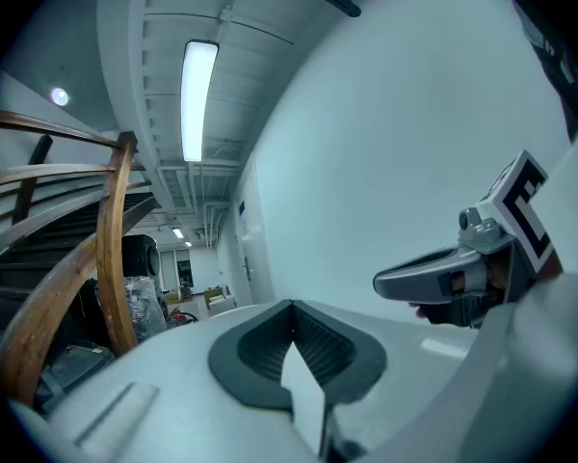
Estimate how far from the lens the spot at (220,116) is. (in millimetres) Roughly 1141 millimetres
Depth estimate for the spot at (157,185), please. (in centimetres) Roughly 153.4 centimetres
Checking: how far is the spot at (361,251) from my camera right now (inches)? Roughly 19.3 inches
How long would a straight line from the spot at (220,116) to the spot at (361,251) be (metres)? Roughly 1.674 metres
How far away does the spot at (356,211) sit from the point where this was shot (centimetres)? Roughly 49.3 centimetres
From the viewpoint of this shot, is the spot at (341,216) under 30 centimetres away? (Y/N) N
